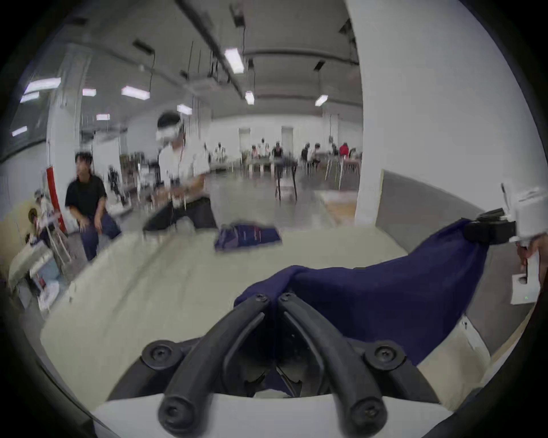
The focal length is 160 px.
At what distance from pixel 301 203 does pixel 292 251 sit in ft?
7.939

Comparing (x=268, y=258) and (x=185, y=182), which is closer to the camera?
(x=268, y=258)

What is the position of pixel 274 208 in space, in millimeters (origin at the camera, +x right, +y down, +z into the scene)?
(-2, -212, 2938)

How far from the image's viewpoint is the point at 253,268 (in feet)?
2.314

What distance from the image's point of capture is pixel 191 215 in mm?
1135

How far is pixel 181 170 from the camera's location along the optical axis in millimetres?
1050

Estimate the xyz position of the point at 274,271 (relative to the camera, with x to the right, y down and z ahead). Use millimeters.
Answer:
(2, 225, 682)

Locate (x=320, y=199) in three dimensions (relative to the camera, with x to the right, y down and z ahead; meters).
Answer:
(0.981, -0.431, 3.306)

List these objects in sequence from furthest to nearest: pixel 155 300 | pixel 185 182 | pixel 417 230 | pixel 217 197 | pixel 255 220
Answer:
pixel 217 197, pixel 255 220, pixel 185 182, pixel 417 230, pixel 155 300

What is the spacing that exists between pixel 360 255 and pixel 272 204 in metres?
2.512

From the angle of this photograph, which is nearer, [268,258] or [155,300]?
[155,300]

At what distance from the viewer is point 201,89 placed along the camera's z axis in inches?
148.56

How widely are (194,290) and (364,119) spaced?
5.472 ft

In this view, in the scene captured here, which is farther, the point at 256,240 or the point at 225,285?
the point at 256,240

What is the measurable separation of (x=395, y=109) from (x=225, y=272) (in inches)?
54.43

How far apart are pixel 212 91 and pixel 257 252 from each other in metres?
5.793

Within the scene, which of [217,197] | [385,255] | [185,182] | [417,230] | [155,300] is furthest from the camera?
[217,197]

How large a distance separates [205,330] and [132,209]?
184.34 inches

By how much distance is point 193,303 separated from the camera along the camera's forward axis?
510 millimetres

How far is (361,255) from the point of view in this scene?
0.745 meters

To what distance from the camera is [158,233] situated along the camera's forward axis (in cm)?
103.7

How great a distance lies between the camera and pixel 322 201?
124.79 inches

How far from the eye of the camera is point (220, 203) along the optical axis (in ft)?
11.126
